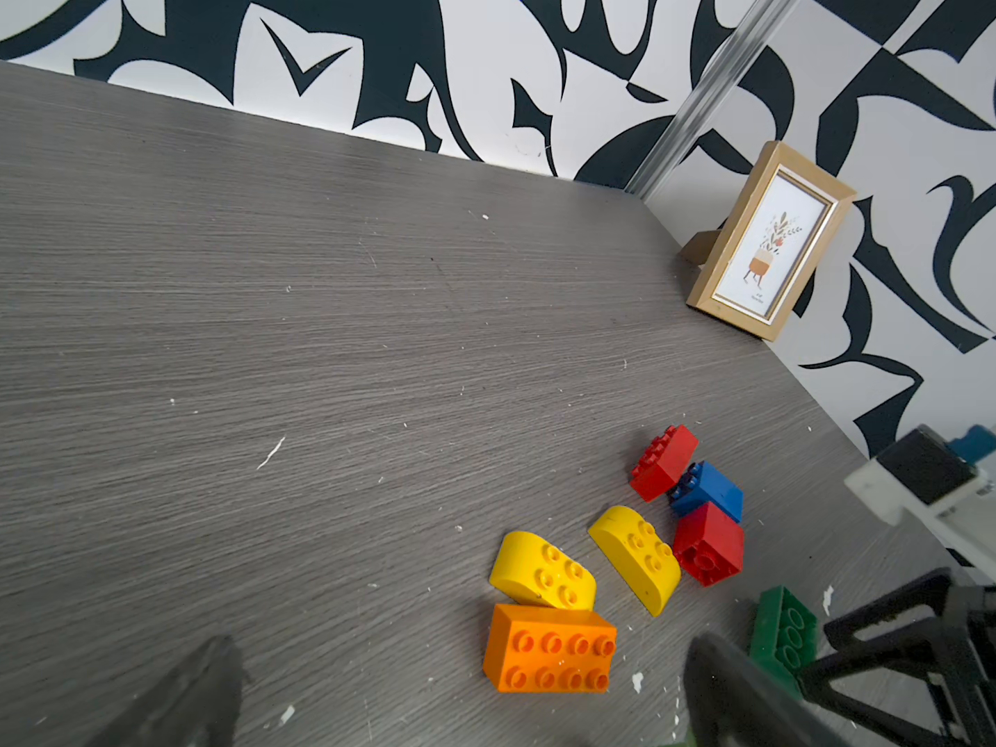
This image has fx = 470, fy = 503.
Depth-wise, along the approach, the orange brick at pixel x=550, y=649 lies in front of the fingers by 9 cm.
Along the tool axis, the upturned green brick at pixel x=782, y=638 sits beyond the tool tip by 15 cm.
To bring the tool in line with the red cube at pixel x=708, y=542, nudge it right.
To be in line with the yellow brick at pixel x=542, y=573, the fingertips should slide 5 cm to the right.
Moving straight along its axis, the tool tip reaches the level of the blue brick at pixel x=708, y=491 after 22 cm.
The left-right offset of the blue brick at pixel x=708, y=491 with respect to the end effector is 19 cm to the right.
Measured left/right from the fingertips, the red brick at pixel x=663, y=463 sits 15 cm to the right.
